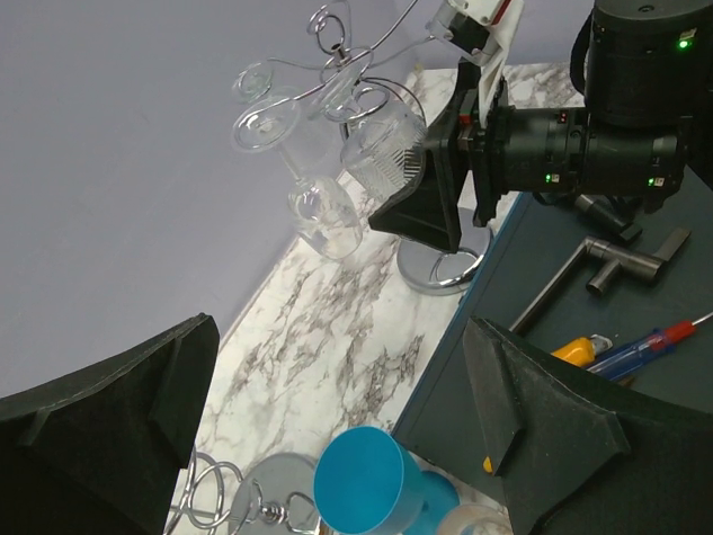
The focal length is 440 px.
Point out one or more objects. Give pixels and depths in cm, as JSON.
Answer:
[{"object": "blue cup", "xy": [362, 481], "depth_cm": 41.0}]

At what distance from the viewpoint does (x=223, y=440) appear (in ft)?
2.125

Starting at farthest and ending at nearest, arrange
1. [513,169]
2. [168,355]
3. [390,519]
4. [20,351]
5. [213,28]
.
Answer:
[213,28] → [20,351] → [390,519] → [513,169] → [168,355]

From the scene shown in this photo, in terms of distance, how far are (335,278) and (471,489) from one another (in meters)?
0.379

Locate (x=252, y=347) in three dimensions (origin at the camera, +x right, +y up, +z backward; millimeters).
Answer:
(-171, -132, -727)

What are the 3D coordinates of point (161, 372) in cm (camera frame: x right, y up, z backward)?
(-4.9, -2.6, -11.1)

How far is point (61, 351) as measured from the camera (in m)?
0.590

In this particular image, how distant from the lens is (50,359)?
1.909 feet

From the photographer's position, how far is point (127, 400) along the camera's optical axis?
0.095 meters

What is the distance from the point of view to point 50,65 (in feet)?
1.683

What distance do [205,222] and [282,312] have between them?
0.626ft

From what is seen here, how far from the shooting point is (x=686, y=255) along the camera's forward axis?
1.486ft

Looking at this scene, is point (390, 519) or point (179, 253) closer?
point (390, 519)

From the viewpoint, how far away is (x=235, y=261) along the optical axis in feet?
2.505

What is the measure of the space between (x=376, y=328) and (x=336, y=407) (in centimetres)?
12.3

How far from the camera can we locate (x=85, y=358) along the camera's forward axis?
2.020ft

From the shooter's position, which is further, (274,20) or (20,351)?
(274,20)

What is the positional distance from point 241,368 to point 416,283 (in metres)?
0.314
